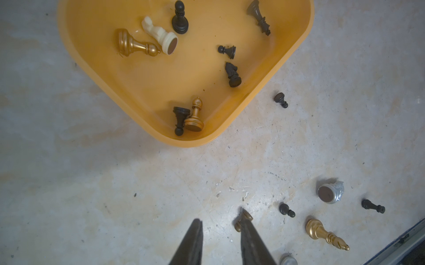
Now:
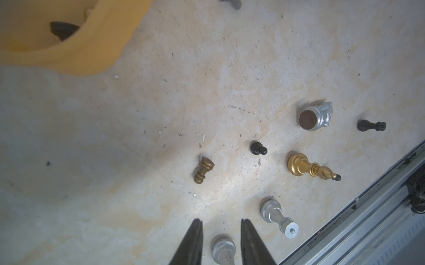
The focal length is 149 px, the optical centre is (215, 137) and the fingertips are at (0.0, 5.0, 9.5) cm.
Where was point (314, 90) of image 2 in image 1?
[330, 170]
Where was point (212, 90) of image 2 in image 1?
[258, 158]
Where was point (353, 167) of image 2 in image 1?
[357, 238]
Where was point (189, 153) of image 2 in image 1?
[234, 204]
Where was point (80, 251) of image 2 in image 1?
out of view
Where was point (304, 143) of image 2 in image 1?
[319, 211]
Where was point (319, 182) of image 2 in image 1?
[330, 247]
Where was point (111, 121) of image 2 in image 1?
[186, 170]
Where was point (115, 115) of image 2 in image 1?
[190, 167]
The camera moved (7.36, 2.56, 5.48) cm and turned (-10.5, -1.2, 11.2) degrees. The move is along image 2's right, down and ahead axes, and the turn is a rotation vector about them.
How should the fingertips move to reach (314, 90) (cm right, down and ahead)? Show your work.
In image 1: (330, 170)
Lens distortion: small, but non-square pixels can throw off triangulation
Depth by eye ≈ 20.2 cm
Right of the camera ≈ 13.4 cm
Down from the camera ≈ -6.0 cm
Offset = (right, down, depth) - fingertips = (13.4, -6.0, 20.2) - (0.0, 5.0, 9.5) = (13.4, -11.0, 10.7) cm
Between the fingers? no
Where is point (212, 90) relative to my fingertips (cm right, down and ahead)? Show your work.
In image 1: (258, 158)
Lens distortion: small
Corrected for the turn = (258, 158) rotated by (10.5, 1.2, -11.2) degrees = (262, 122)
Shift in x = 262 - 212 = 50 px
Pixels from centre = 262 - 215 = 47 px
Depth = (focal length × move right - pixels from centre × move ahead) / shift = (149 × 7.36 - 47 × 5.48) / 50 = (1096.64 - 257.56) / 50 = 839.08 / 50 = 16.8 cm
Right of the camera ≈ -0.4 cm
Down from the camera ≈ -5.0 cm
Offset = (right, down, depth) - fingertips = (-0.4, -5.0, 16.8) - (0.0, 5.0, 9.5) = (-0.4, -10.0, 7.3) cm
Between the fingers? no
